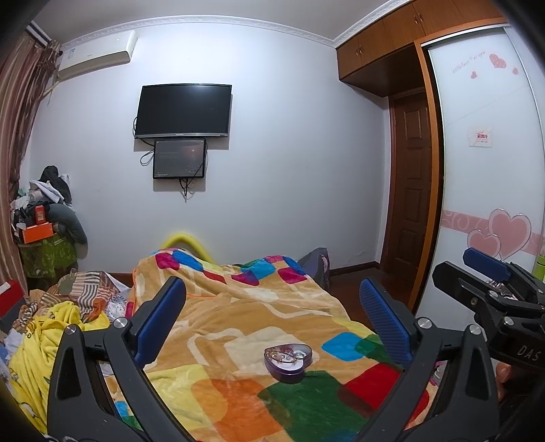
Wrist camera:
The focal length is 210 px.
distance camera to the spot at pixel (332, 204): 1.94 meters
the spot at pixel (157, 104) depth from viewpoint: 1.22 meters
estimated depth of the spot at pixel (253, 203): 1.69 meters
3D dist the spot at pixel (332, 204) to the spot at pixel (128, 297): 1.78 meters
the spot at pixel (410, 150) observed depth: 1.72 meters
